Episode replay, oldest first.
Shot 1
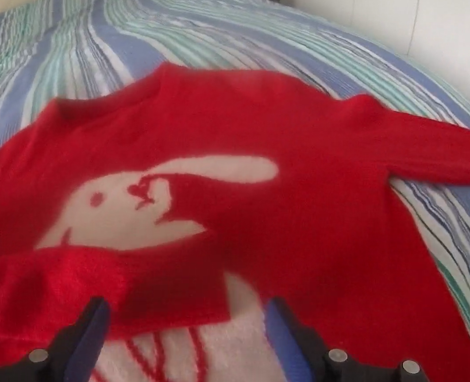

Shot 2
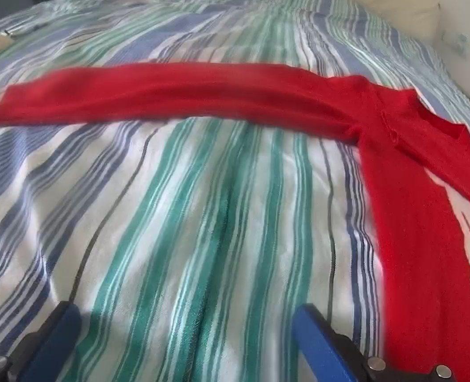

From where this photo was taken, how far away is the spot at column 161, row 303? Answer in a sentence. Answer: The estimated depth of the spot at column 161, row 303 from the camera is 3.9 inches.
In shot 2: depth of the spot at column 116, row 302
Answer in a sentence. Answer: Measured from the camera, the spot at column 116, row 302 is 3.7 inches away.
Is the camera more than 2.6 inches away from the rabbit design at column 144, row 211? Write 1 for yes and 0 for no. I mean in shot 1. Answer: 1
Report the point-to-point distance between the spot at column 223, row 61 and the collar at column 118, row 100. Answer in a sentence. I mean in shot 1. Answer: Measured point to point, the spot at column 223, row 61 and the collar at column 118, row 100 are 5.5 inches apart.
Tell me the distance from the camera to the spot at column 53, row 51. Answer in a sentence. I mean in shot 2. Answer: Seen from the camera, the spot at column 53, row 51 lies at a depth of 11.0 inches.
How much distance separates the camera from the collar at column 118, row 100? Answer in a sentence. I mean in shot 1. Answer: The camera sees the collar at column 118, row 100 at a depth of 9.9 inches.
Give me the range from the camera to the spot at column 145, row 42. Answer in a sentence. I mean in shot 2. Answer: The depth of the spot at column 145, row 42 is 12.3 inches.
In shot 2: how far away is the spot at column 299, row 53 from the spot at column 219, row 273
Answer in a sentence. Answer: In the real scene, the spot at column 219, row 273 and the spot at column 299, row 53 are separated by 15.2 inches, point to point.
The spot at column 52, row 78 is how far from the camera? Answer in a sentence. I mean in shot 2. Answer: The distance from the camera to the spot at column 52, row 78 is 8.1 inches.
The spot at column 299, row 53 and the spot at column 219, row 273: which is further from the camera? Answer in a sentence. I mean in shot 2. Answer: Between the spot at column 299, row 53 and the spot at column 219, row 273, the object deeper in the scene is the spot at column 299, row 53.
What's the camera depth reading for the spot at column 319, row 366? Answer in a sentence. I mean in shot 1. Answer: The spot at column 319, row 366 has a depth from the camera of 2.5 inches.
